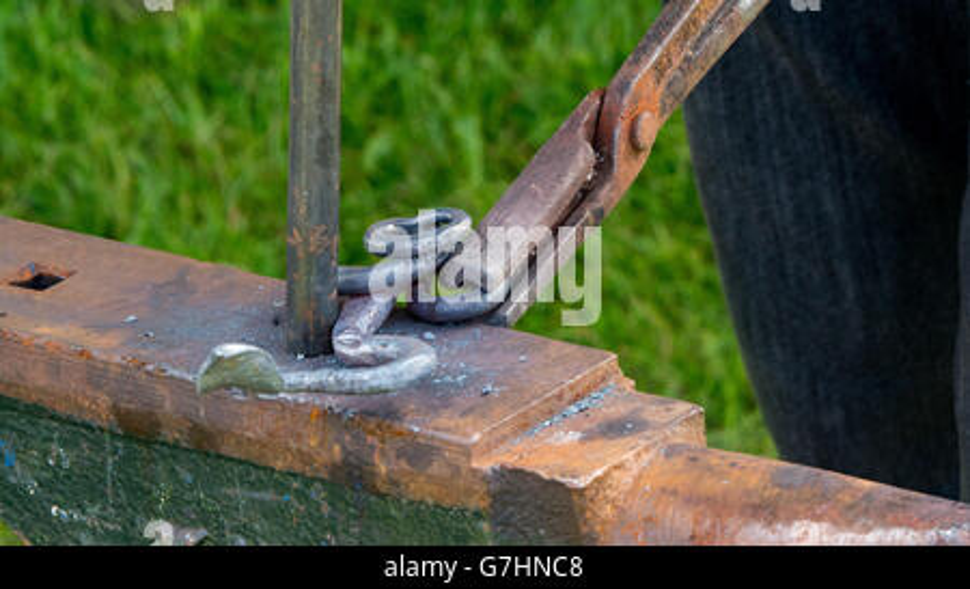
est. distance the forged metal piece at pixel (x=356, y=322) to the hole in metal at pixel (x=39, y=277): 0.19m.
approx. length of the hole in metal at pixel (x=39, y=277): 0.03m.
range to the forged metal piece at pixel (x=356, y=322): 1.05m.
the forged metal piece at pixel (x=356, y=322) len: 0.13m.
